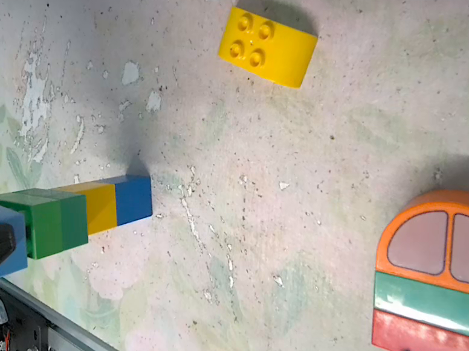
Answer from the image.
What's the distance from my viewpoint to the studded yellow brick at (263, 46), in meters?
Approximately 0.249 meters.
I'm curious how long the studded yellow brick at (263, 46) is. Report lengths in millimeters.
Approximately 56 millimeters.
